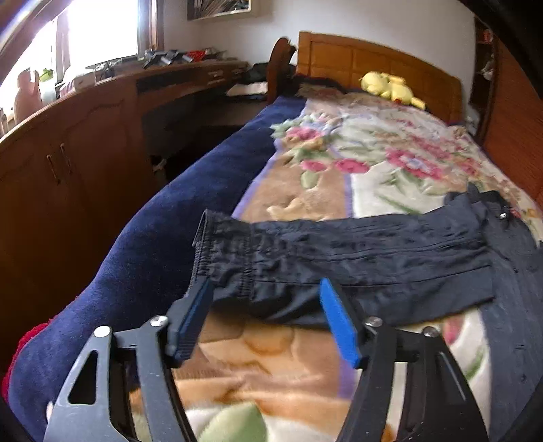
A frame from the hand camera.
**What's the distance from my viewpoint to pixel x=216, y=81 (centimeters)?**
Around 107.9 centimeters.

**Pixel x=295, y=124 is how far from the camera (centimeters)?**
About 54.0 centimeters from the camera.

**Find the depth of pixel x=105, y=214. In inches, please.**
Its depth is about 22.9 inches.

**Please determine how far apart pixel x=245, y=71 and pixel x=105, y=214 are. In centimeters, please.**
Just about 147.1 centimeters.

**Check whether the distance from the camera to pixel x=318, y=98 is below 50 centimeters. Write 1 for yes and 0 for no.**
0

